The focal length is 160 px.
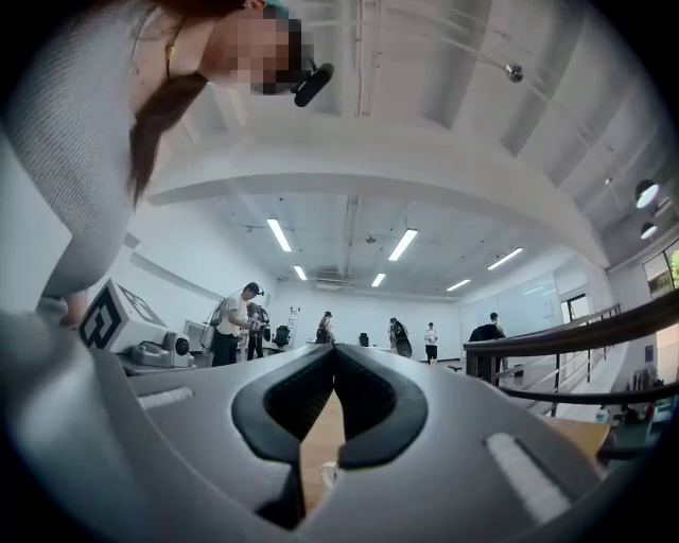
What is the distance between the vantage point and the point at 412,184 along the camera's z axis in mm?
1050

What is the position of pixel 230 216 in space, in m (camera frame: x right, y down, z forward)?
(-2.339, -1.109, 2.999)

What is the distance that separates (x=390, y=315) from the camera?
5.227m

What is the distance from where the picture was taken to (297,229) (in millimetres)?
3648

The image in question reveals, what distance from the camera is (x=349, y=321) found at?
5255mm

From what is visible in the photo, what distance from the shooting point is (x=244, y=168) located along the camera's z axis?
1105mm

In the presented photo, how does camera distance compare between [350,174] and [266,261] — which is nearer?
[350,174]

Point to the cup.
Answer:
(327, 474)

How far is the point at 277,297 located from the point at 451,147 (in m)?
6.097

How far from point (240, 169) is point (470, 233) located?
15.333 ft

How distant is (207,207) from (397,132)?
3521mm

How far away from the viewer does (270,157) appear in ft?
3.733

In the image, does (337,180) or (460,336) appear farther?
(460,336)

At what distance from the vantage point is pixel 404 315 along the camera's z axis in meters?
5.185

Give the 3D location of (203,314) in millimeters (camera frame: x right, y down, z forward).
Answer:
(-2923, 1003, 2772)

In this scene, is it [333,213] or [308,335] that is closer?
[333,213]

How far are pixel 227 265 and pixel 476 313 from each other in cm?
726.6

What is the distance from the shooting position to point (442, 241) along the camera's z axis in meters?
3.721
